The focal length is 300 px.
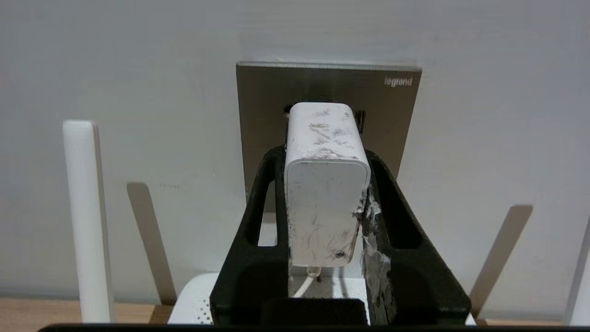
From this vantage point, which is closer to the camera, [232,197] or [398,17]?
[398,17]

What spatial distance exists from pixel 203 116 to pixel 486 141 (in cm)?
16.3

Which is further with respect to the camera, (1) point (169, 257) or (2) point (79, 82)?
(1) point (169, 257)

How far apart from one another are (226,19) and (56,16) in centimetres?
8.4

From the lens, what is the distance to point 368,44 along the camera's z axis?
0.149 m

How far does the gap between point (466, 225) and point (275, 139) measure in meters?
0.143

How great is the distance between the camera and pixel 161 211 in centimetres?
20.3

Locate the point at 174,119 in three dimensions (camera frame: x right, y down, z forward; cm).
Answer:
(-6.9, -2.9, 17.1)

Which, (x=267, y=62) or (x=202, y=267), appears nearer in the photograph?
(x=267, y=62)

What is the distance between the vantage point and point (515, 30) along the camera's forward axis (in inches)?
5.74

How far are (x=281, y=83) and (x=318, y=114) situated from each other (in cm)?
3.6

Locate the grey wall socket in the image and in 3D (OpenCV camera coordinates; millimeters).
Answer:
(396, 106), at (52, -33, 156)

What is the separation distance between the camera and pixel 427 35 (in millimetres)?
147

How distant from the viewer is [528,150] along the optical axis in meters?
0.175

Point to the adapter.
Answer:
(325,184)

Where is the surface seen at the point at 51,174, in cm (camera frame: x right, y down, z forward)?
(-15.6, 0.3, 19.1)

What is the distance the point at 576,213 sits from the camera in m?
0.200

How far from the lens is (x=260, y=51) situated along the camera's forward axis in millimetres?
152

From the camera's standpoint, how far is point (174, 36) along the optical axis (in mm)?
150
